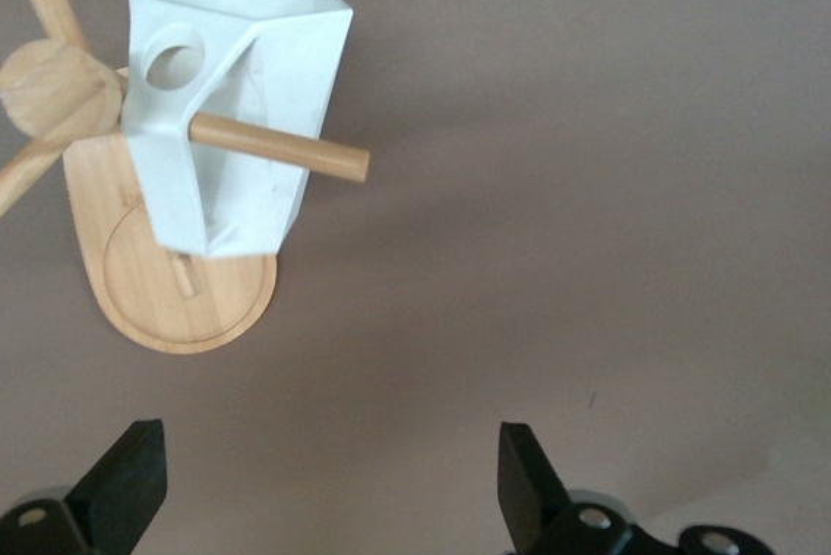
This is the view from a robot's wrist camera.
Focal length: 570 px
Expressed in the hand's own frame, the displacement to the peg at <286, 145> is 14 mm left, 90 mm up and 12 mm forward.
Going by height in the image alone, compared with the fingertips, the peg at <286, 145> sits higher.
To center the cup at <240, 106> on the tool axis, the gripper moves 32 mm left and 105 mm up.
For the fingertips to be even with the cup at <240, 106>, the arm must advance 32 mm.
